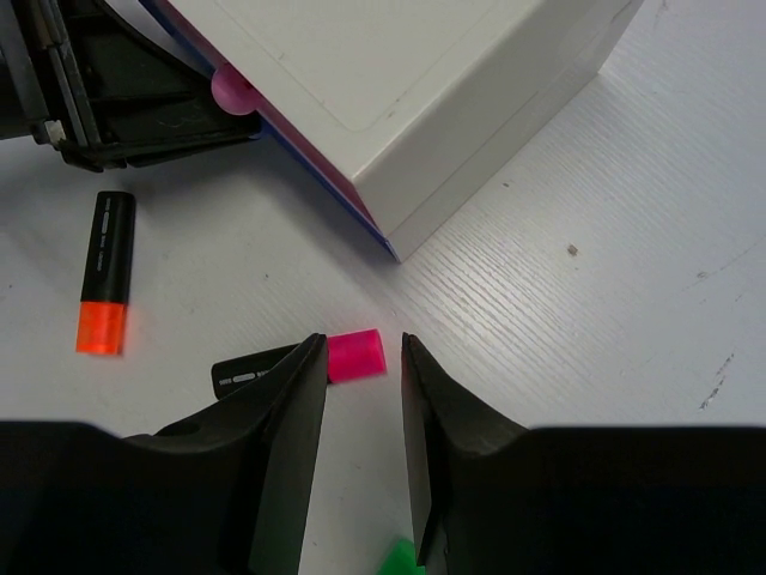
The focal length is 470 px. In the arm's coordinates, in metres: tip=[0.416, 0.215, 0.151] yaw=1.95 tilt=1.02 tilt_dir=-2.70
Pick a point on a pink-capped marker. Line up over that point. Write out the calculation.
Pink-capped marker: pixel (357, 356)
Going straight down, the gripper lands at: (397, 351)
Offset right in the image: about -0.021 m
Offset up in the image: about -0.004 m
Image right, in the arm's axes = (cos(yaw), sin(yaw)) = (cos(1.95), sin(1.95)) = (-0.370, 0.929)
Image up, in the arm's axes = (-sin(yaw), cos(yaw)) = (-0.929, -0.370)
Move = offset right * image right + offset up * image up = -0.021 * (-0.370, 0.929) + (-0.004) * (-0.929, -0.370) = (0.011, -0.018) m
Target = tip + move = (0.416, 0.215) + (0.011, -0.018) = (0.427, 0.197) m
Distance to move = sqrt(0.011^2 + (-0.018)^2) = 0.021 m
Lined up already (within 0.02 m)? 0.021 >= 0.02, so no
